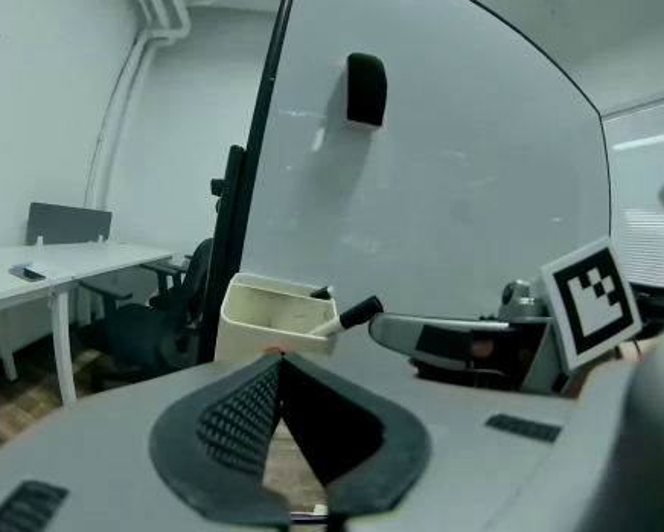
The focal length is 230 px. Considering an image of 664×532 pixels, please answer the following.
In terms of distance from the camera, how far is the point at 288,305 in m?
0.26

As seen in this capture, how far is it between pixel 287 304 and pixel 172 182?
194.7 centimetres

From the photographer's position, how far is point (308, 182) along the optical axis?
29.5 cm

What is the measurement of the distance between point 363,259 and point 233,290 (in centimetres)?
18.1

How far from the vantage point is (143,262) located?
1.15 metres

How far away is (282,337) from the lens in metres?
0.21

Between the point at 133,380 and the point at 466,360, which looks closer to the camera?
the point at 466,360

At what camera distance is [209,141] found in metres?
1.56

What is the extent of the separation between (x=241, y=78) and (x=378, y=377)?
234.6 cm

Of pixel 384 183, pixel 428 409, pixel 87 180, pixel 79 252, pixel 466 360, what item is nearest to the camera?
pixel 428 409

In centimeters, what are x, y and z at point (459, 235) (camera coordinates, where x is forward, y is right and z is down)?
(36.9, 21.0, -4.6)

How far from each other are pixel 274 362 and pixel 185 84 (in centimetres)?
244.2

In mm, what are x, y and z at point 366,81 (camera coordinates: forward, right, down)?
(260, 58, -245)

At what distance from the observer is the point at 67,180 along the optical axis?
877mm

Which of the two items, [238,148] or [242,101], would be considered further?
[242,101]

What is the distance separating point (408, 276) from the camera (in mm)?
353

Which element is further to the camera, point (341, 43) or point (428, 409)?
point (341, 43)

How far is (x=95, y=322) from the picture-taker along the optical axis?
74.4cm

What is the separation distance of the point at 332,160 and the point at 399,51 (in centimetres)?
24.9

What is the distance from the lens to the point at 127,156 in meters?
1.37

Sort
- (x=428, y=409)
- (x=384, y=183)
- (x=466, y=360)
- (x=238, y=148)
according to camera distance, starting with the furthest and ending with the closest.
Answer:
(x=384, y=183), (x=238, y=148), (x=466, y=360), (x=428, y=409)

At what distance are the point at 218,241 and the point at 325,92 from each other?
264 millimetres

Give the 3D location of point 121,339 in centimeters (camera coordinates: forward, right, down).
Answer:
(73.3, -89.6, 35.8)
